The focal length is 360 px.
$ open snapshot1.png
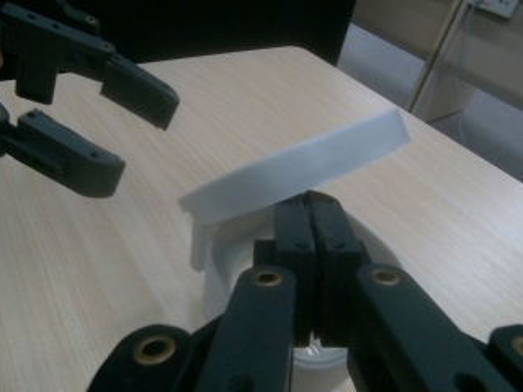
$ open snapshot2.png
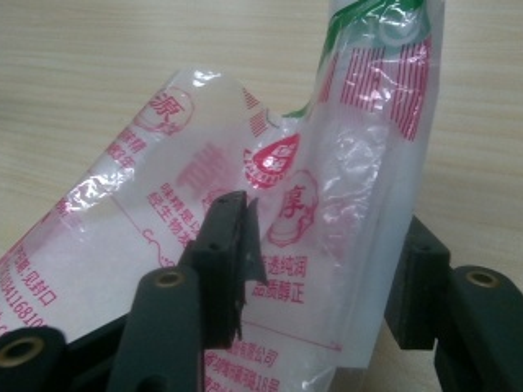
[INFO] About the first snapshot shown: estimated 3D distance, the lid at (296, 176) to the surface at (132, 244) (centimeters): 20.4
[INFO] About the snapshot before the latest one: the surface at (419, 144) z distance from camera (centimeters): 43.0
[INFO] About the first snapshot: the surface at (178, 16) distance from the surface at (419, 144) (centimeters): 77.3
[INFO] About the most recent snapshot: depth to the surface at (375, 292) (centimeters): 6.6
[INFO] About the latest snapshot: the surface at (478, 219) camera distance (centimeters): 13.7
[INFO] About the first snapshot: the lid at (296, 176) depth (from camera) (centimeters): 9.6
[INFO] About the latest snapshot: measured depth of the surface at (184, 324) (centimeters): 5.7
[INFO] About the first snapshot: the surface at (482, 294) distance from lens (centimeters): 27.5
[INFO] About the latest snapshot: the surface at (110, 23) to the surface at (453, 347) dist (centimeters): 32.6
